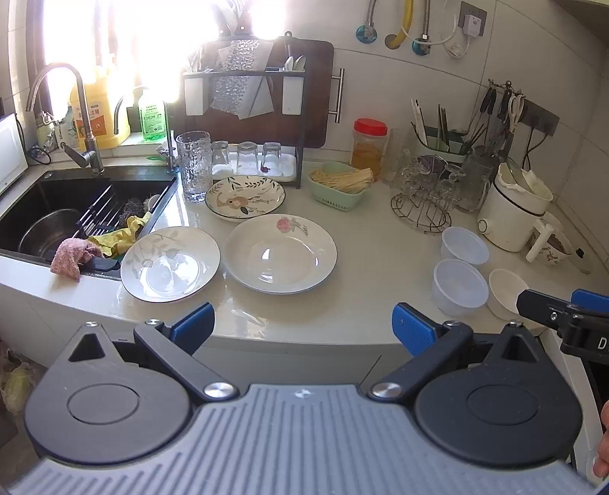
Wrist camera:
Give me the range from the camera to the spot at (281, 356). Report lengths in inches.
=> 16.5 in
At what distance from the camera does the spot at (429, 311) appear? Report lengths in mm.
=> 457 mm
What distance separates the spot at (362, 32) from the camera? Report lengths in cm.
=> 58.2 cm
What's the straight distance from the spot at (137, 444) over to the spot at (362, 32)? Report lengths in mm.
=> 807 mm
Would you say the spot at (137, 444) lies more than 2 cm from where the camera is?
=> yep
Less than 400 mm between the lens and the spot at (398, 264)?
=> nope
